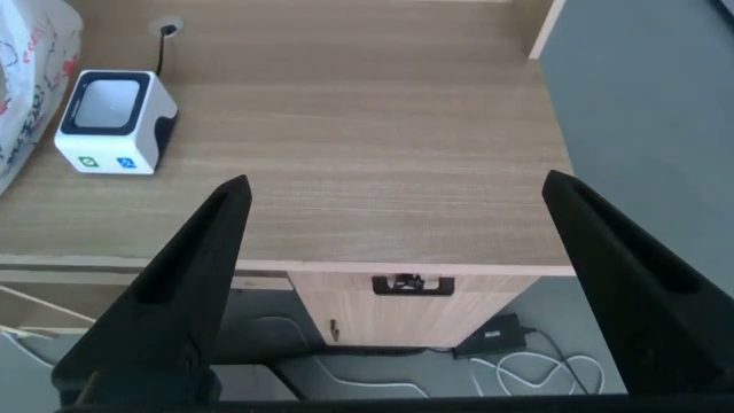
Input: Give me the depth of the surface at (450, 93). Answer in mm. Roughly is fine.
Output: About 523 mm
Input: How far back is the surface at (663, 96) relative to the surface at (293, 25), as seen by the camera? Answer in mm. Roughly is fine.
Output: About 928 mm
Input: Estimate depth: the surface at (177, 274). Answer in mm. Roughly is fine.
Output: About 82 mm
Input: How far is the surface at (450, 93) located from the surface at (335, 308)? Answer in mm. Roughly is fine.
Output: About 376 mm
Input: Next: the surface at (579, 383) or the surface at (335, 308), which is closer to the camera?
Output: The surface at (335, 308)
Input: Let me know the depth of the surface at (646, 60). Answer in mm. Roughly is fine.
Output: About 1653 mm
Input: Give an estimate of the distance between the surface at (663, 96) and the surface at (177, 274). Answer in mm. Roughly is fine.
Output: About 1970 mm
